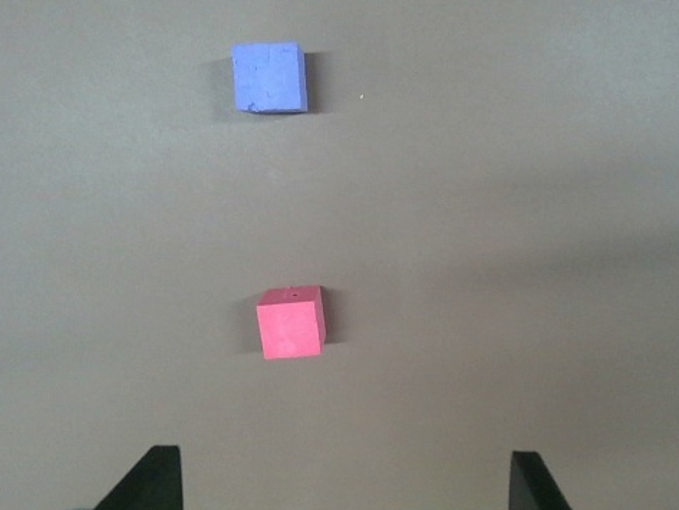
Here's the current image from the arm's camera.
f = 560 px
(1) Locate a pinkish-red cube and estimate the distance from the camera (centimetres). Answer in JSON.
Solution: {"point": [292, 322], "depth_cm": 57.4}
